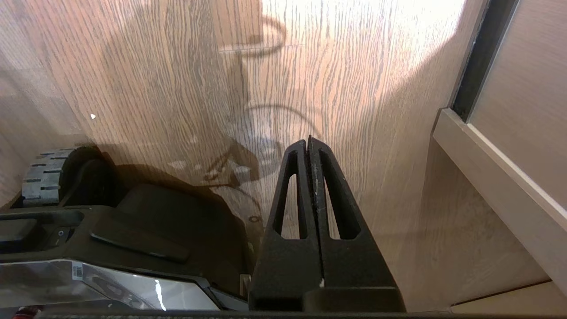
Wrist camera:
Relative to the camera, the pale baseboard @ column 496, row 177 sits at a depth of 369 mm.
Looking through the camera, the spot at column 494, row 235 is about 761 mm away.
The distance from the camera to the spot at column 424, row 98 is 481 mm.
A straight line from the pale baseboard @ column 496, row 177 to the spot at column 387, row 104 would be 193 mm long.
Between the spot at column 424, row 98 and the spot at column 220, row 240, the distance is 429 mm.
